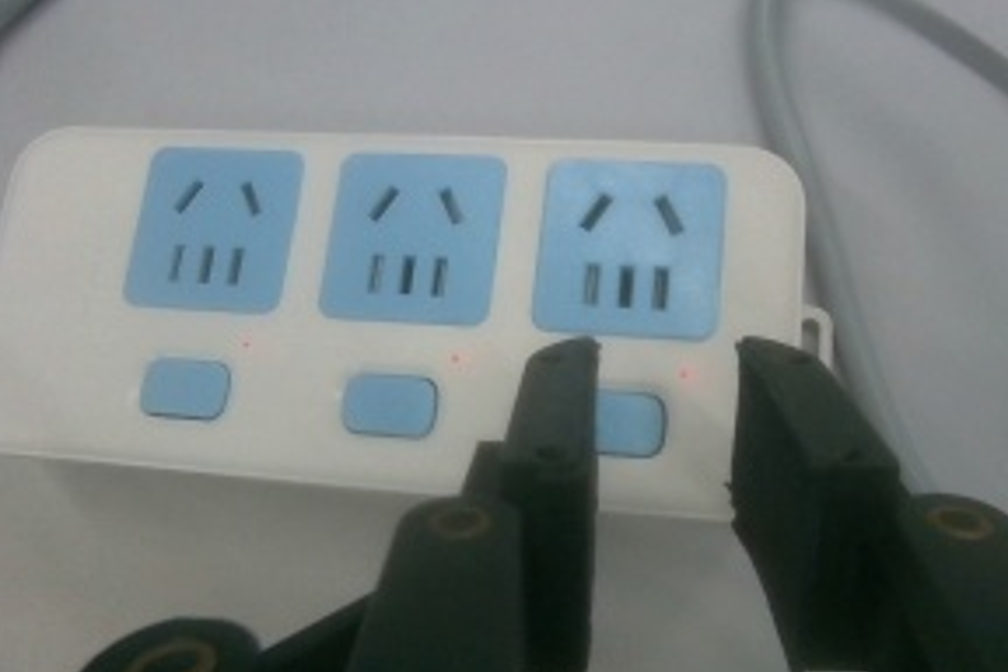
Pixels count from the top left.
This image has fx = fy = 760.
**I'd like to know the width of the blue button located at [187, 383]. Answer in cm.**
Edge to edge, the blue button located at [187, 383] spans 1.2 cm.

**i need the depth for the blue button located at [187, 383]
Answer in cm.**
From where the picture was taken, the blue button located at [187, 383] is about 14.7 cm away.

